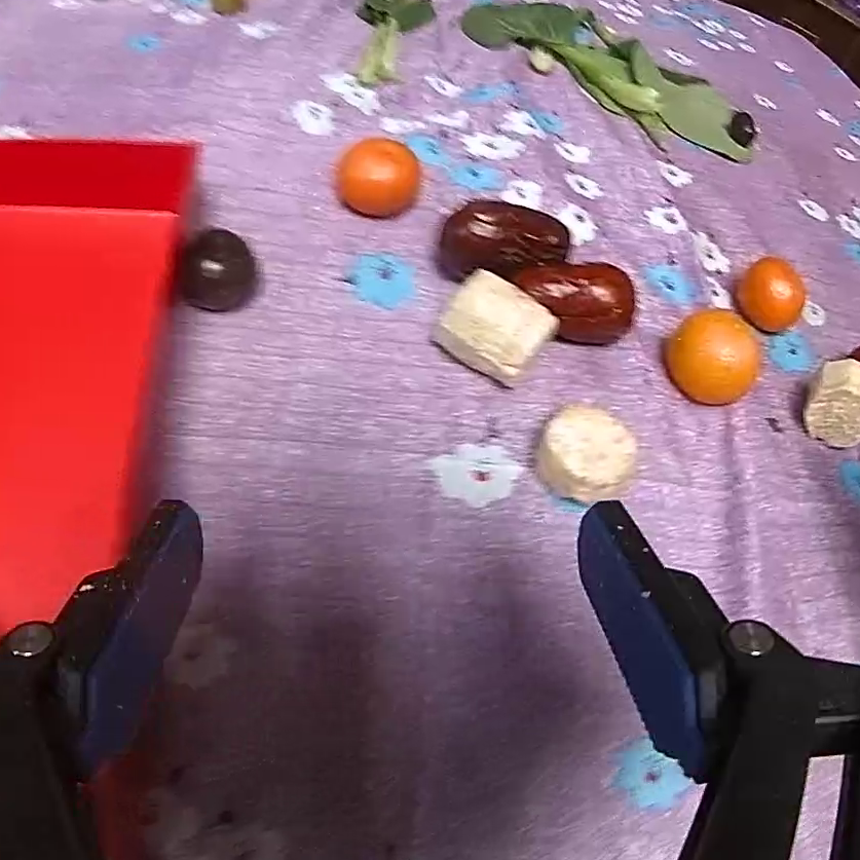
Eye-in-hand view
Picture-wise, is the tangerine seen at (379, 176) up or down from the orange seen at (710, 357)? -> up
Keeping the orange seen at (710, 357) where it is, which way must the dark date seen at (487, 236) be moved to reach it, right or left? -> right
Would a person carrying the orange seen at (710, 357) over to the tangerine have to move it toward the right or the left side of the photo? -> left
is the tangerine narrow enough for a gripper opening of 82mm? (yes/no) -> yes
